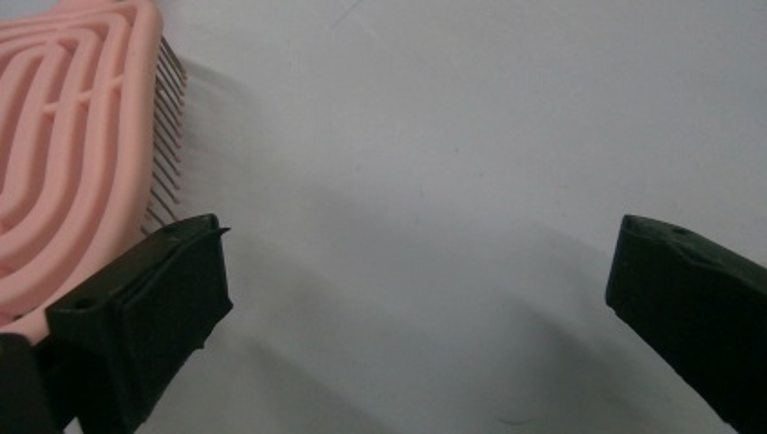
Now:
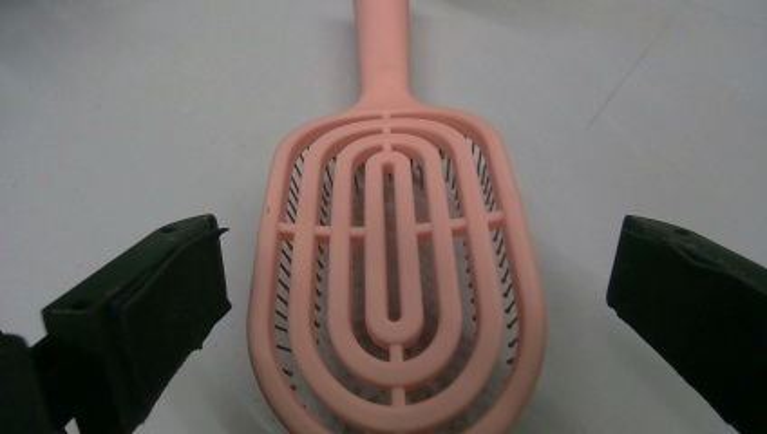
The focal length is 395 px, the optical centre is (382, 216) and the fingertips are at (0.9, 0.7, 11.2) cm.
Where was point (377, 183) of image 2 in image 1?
[15, 75]
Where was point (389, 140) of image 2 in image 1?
[54, 36]
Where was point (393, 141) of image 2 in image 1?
[58, 37]
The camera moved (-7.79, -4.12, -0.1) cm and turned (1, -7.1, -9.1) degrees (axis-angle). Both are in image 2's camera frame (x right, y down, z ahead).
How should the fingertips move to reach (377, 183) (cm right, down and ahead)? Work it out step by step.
Match in image 1: (15, 75)
Lens distortion: small
With the camera's turn undone = (15, 75) rotated by (-1, 7.1, 9.1) degrees = (122, 49)
Disparity in x = 122 - 377 = -255 px
Pixels from centre = 122 - 382 = -260 px
Depth = (focal length * move right - pixels from centre * move ahead) / disparity = (395 * (-7.79) - (-260) * (-0.1)) / (-255) = (-3077.05 - 26) / (-255) = -3103.05 / (-255) = 12.2 cm
Right of the camera = (x - centre x) * depth / focal length = (377 - 382) * 12.2 / 395 = -0.2 cm
Down from the camera = (y - centre y) * depth / focal length = (183 - 216) * 12.2 / 395 = -1.0 cm
From the fingertips = (right, down, depth) - fingertips = (-0.2, -1.0, 12.2) - (0.9, 0.7, 11.2) = (-1.1, -1.7, 1.0) cm
Between the fingers? maybe
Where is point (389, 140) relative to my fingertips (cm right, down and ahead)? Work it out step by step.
Match in image 1: (54, 36)
Lens distortion: small
With the camera's turn undone = (54, 36) rotated by (-1, 7.1, 9.1) degrees = (159, 17)
Disparity in x = 159 - 389 = -230 px
Pixels from centre = 159 - 382 = -223 px
Depth = (focal length * move right - pixels from centre * move ahead) / disparity = (395 * (-7.79) - (-223) * (-0.1)) / (-230) = (-3077.05 - 22.3) / (-230) = -3099.35 / (-230) = 13.5 cm
Right of the camera = (x - centre x) * depth / focal length = (389 - 382) * 13.5 / 395 = 0.2 cm
Down from the camera = (y - centre y) * depth / focal length = (140 - 216) * 13.5 / 395 = -2.6 cm
From the fingertips = (right, down, depth) - fingertips = (0.2, -2.6, 13.5) - (0.9, 0.7, 11.2) = (-0.7, -3.3, 2.3) cm
Between the fingers? no
